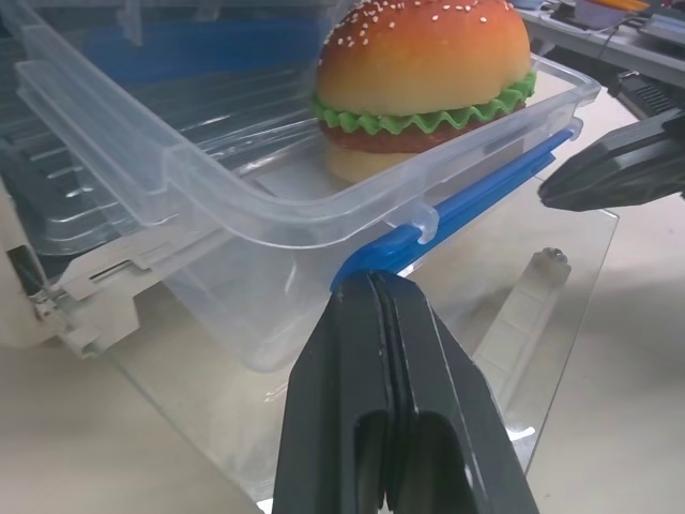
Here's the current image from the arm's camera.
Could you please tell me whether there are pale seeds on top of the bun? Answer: Yes, the top of the bun is dotted with pale seeds.
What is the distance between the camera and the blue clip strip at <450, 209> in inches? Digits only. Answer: 6.0
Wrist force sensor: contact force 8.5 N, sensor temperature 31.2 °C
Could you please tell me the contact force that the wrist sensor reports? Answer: The wrist sensor reports a contact force of 8.5 N.
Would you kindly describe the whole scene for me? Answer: A clear plastic container with blue clips sits on a pale surface, with a burger inside it. A dark gripper reaches in from the bottom of the view, and another dark, pointed tool is at the right. A clear sheet lies beneath the container, and other items are in the background.
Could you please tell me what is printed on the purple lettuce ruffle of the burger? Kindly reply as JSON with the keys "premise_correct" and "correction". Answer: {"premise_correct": false, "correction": "The lettuce ruffle is green rather than purple, and no print is visible on it."}
